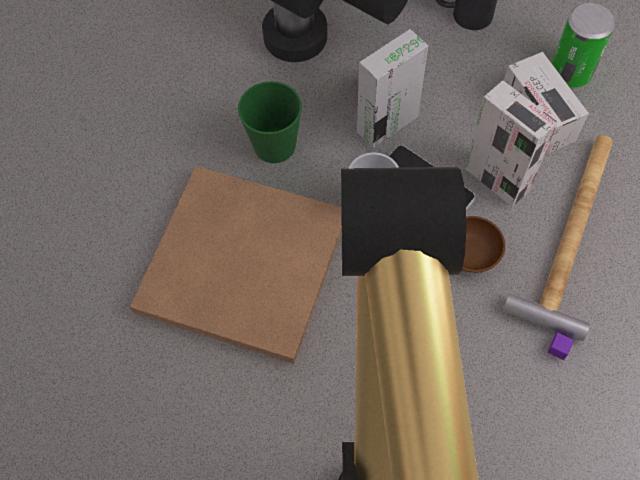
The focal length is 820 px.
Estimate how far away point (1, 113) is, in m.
1.269
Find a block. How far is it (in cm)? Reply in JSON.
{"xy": [560, 346], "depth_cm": 105.9}
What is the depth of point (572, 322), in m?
1.069
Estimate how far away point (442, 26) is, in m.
1.325
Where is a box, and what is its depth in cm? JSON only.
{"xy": [549, 97], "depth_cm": 117.0}
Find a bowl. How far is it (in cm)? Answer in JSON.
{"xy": [482, 245], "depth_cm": 114.6}
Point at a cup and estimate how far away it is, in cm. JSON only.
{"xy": [271, 115], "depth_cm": 121.7}
